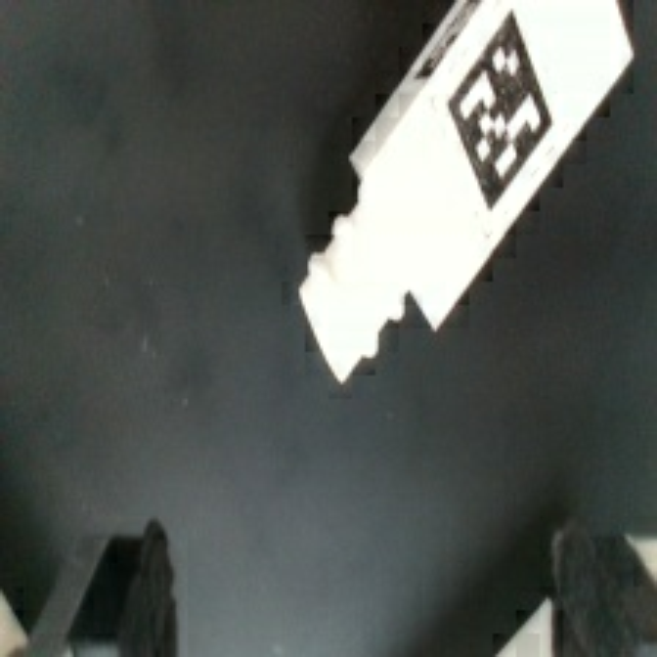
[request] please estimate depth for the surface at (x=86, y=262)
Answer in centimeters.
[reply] about 14.0 centimeters
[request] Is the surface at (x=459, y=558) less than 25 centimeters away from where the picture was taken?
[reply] yes
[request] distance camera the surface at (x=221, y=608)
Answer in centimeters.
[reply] about 16.0 centimeters
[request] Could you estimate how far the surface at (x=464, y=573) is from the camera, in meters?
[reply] about 0.169 meters
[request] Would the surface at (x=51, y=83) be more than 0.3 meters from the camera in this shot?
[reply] no
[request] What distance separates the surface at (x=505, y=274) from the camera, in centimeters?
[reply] about 15.5 centimeters
